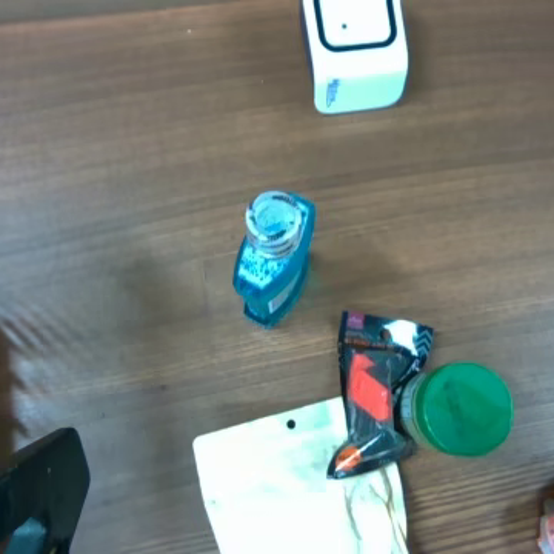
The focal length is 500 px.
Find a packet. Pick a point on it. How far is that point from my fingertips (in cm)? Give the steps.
Where the fingertips would meet: at (334, 454), depth ≈ 9.5 cm
Packet: at (385, 345), depth ≈ 42.0 cm
Forward = object depth - fingertip depth = 42.0 - 9.5 = 32.5 cm
Right of the fingertips ≈ 4.0 cm
Down from the fingertips ≈ 2.3 cm
Total distance = sqrt(forward^2 + right^2 + down^2) = sqrt(32.5^2 + 4.0^2 + 2.3^2) = 32.8 cm
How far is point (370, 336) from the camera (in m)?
0.43
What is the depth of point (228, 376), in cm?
42.4
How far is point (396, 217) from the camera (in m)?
0.48
